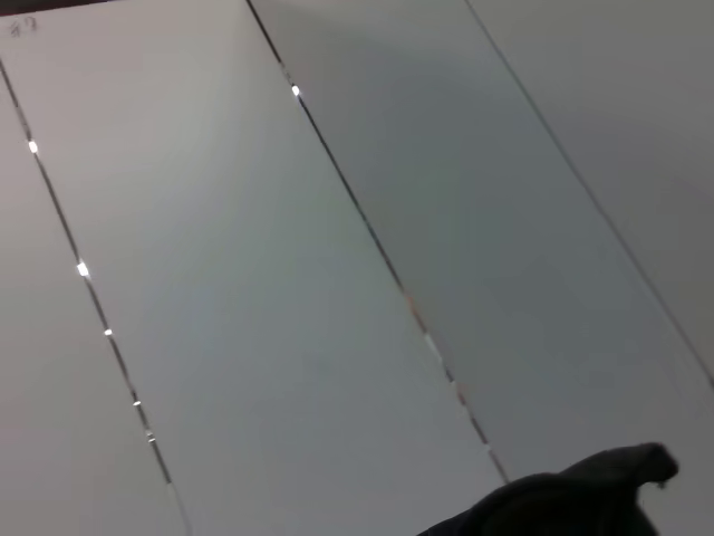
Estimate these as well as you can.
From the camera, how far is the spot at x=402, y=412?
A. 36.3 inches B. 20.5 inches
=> A.
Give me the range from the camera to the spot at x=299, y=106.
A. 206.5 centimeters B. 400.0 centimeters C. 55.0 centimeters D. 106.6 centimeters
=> D.
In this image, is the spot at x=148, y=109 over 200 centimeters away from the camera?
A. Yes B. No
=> B.
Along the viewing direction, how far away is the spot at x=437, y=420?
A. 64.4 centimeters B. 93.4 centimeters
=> B.
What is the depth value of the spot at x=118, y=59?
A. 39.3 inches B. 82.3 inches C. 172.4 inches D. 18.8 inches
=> A.
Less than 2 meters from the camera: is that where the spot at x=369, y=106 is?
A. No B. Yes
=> B.
